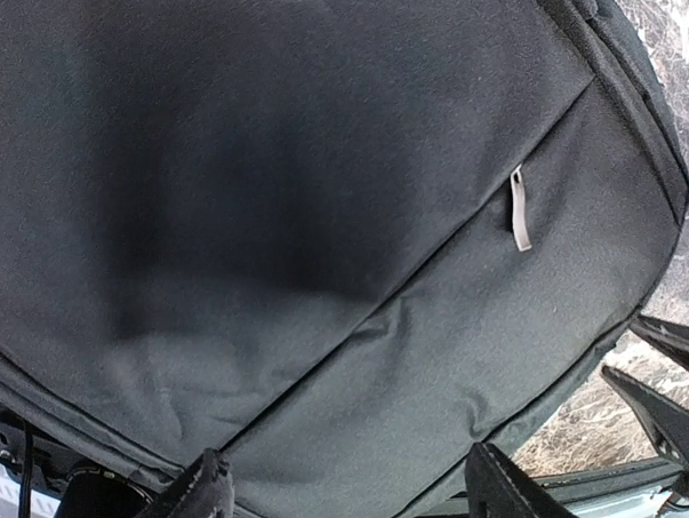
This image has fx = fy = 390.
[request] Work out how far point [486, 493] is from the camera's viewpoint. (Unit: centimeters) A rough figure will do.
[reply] 7
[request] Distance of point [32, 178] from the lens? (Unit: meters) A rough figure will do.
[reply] 0.10
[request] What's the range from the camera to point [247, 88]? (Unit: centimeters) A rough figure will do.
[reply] 11
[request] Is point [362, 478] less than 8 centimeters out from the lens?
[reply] No
